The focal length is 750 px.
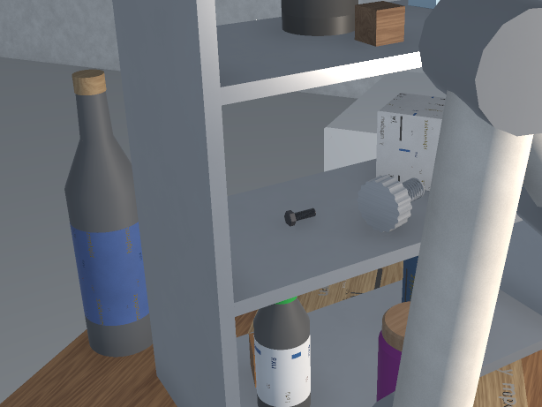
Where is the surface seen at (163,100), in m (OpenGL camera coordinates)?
(-0.080, 0.077, -0.564)

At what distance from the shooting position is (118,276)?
30.51 inches

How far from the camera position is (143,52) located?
0.58 metres

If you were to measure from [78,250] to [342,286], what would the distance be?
0.33m

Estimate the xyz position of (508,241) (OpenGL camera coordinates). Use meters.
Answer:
(0.142, -0.023, -0.448)

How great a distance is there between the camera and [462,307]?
0.46 metres

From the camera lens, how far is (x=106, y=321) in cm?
79.7

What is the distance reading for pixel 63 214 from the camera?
2769mm

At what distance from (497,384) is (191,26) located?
0.48 m

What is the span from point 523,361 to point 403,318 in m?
0.23

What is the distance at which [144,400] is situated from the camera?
75.0 cm

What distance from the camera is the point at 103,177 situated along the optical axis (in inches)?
28.97

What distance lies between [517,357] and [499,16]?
49.5cm

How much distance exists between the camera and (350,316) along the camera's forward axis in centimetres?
84.4

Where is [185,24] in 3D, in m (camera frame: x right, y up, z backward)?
(-0.056, 0.117, -0.491)

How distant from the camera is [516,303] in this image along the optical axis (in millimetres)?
855

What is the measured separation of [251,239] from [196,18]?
24.0cm
